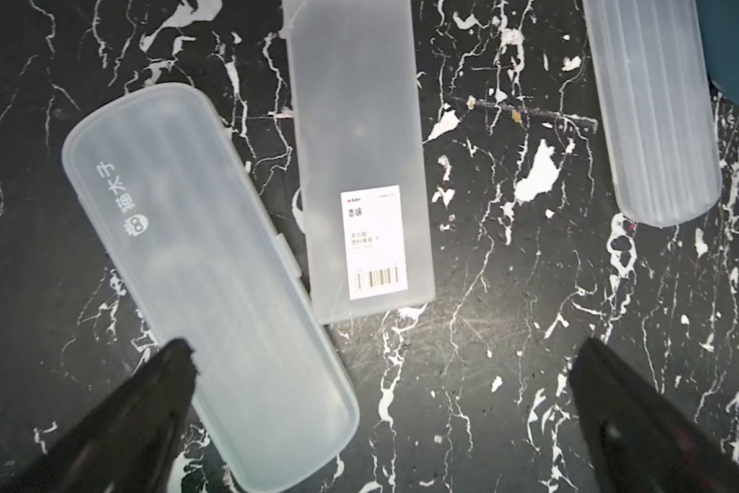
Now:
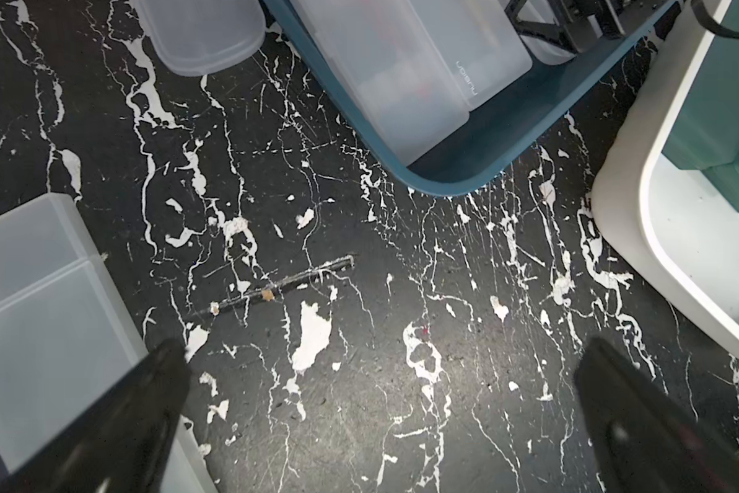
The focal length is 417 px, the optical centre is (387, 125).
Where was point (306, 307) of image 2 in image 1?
[544, 146]
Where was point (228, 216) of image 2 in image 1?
[510, 24]
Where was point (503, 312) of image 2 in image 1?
[702, 249]
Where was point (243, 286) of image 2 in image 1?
[500, 97]
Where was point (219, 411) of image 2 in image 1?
[444, 196]
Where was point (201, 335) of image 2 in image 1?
[452, 120]
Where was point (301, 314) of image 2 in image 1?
[538, 150]
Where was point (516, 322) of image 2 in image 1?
[710, 265]
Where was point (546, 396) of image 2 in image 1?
[708, 346]
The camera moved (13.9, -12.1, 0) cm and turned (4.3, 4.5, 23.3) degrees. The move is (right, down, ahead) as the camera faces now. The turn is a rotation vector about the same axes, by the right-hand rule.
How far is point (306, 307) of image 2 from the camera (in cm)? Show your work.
Match in image 1: (544, 146)
Lens distortion: small, but non-square pixels can throw off triangulation
Depth by eye ≈ 28.3 cm
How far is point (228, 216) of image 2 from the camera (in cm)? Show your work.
Match in image 1: (510, 24)
Lens distortion: small
With the camera's turn undone = (510, 24) rotated by (-4.3, -4.5, -23.3) degrees = (432, 25)
Parallax in x = 432 - 228 = 204 px
Pixels from centre = 432 - 387 = 45 px
Depth = (focal length × move right - pixels from centre × move ahead) / parallax = (417 × 13.9 - 45 × 0) / 204 = (5796.3 - 0) / 204 = 5796.3 / 204 = 28.4 cm
